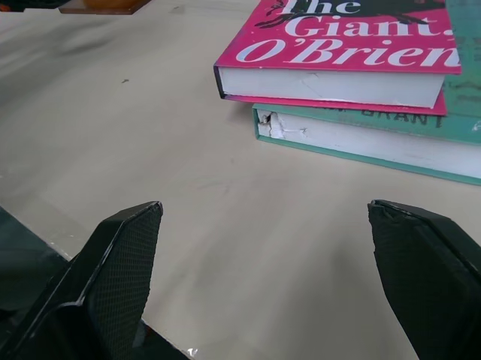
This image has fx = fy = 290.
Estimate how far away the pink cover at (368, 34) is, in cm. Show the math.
True size ≈ 15.6 cm
Edge pixels: (240, 31), (453, 37)
Size in pixels = √((453 - 240)² + (37 - 31)²) = 213 px
Depth = focal length × true size / size in pixels = 290 × 15.6 / 213 = 21.2 cm
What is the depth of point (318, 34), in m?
0.224
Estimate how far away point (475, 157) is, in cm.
18.6
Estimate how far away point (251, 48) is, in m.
0.228
